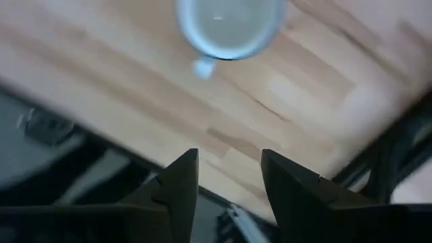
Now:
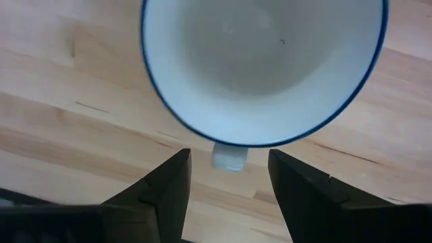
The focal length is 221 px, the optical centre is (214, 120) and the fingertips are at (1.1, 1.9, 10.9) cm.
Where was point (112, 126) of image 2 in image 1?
[122, 53]
